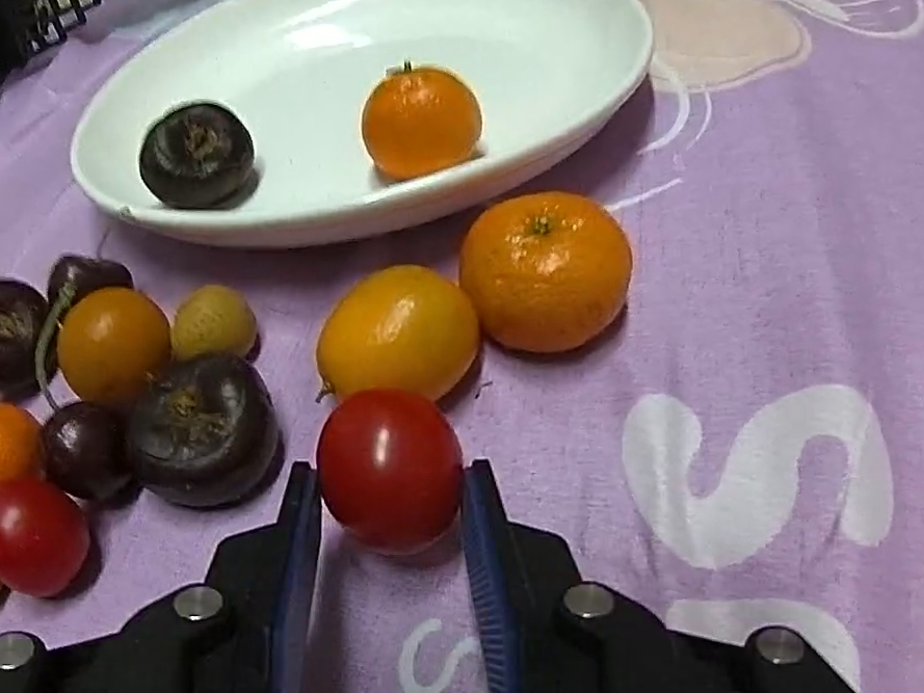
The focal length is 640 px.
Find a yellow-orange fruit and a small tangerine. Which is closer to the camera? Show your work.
Yellow-orange fruit: at (396, 329), depth ≈ 14.9 cm
Small tangerine: at (422, 125), depth ≈ 19.9 cm
Comparison: 14.9 < 19.9
Closer to the camera: yellow-orange fruit
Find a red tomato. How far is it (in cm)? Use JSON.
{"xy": [389, 470], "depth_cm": 11.6}
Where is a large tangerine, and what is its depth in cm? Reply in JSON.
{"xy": [547, 271], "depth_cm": 14.9}
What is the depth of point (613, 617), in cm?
7.3
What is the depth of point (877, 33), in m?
0.251
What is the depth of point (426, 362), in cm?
15.0
